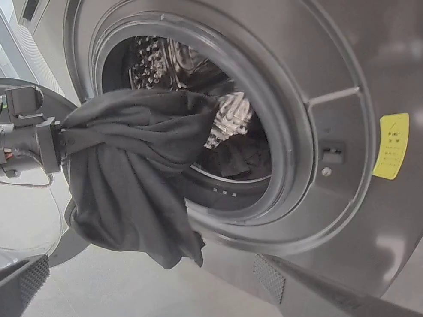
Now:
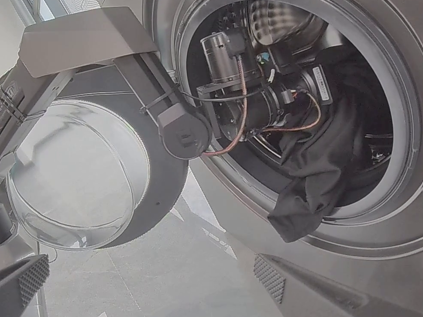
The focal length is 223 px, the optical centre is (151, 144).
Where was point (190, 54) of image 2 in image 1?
[106, 81]
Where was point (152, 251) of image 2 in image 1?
[96, 272]
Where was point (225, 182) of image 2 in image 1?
hidden
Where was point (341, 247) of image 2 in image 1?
[257, 246]
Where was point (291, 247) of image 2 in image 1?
[219, 252]
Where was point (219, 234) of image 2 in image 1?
hidden
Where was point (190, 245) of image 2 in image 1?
[132, 263]
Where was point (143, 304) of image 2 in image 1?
out of view
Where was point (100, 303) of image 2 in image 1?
out of view
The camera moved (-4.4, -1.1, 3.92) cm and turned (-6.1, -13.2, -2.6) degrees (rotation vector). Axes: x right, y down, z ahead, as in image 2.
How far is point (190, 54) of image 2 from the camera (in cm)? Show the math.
Same point in image 1: (106, 81)
Lens distortion: too large to triangulate
Estimated depth ~ 29.9 cm
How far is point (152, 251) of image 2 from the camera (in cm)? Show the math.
Same point in image 1: (96, 272)
Lens distortion: too large to triangulate
Estimated depth ~ 74.4 cm
